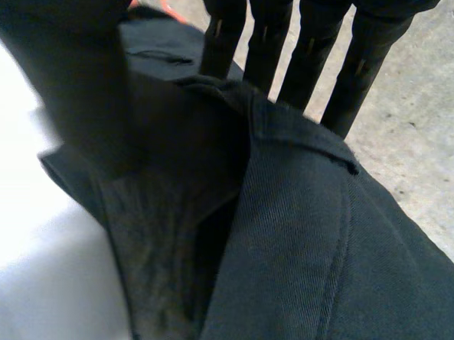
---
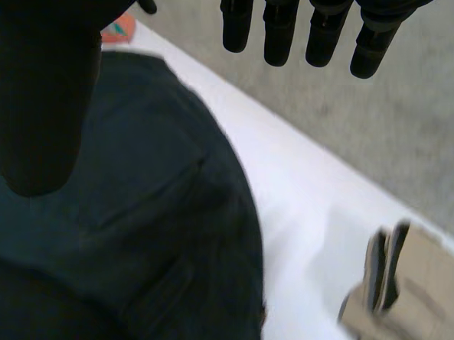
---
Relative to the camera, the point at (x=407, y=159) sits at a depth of 0.62 m.
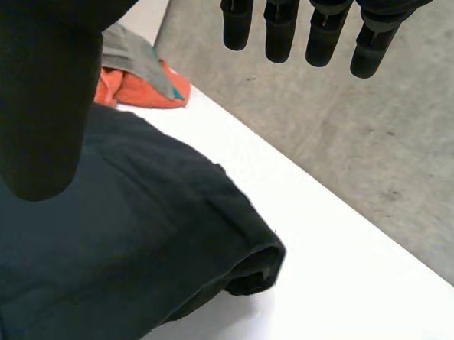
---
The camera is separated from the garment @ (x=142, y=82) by 0.55 m.
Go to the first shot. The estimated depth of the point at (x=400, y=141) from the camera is 0.52 m.
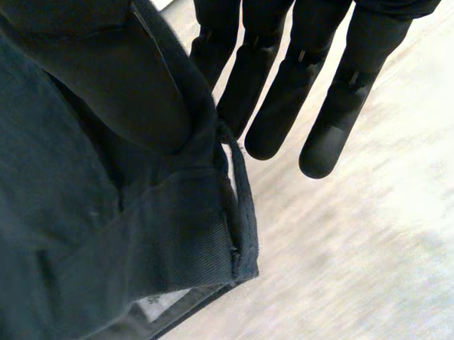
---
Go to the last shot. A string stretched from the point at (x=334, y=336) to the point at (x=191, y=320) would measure 0.28 m.
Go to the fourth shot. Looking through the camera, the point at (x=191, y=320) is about 0.61 m away.
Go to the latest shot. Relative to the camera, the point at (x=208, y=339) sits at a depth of 0.60 m.
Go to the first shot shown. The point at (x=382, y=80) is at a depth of 0.52 m.
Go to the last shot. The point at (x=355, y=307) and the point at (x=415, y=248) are 0.15 m apart.
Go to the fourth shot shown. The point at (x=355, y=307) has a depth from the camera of 0.55 m.
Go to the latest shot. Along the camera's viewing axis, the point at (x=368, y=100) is 0.64 m out.
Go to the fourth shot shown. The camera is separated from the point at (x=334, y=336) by 0.55 m.
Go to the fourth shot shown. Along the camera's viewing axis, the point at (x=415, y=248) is 0.55 m out.
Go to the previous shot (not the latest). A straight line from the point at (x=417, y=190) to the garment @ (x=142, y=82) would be 0.55 m long.
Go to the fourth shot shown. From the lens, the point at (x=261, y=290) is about 0.60 m away.
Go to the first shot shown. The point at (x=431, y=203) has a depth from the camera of 0.51 m.
